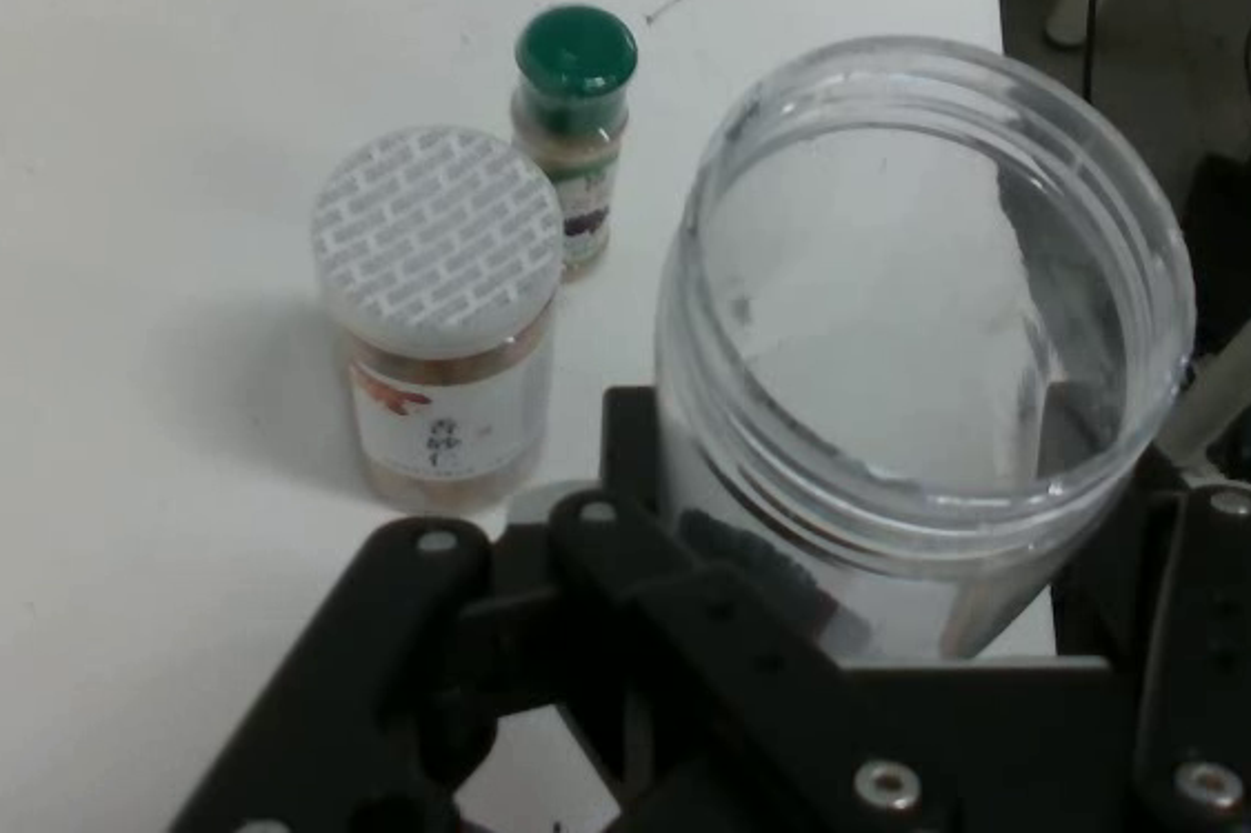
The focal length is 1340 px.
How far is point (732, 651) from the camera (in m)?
0.11
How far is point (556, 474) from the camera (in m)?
0.44
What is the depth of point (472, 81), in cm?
52.2
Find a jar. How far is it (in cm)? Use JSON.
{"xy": [438, 254], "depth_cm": 33.9}
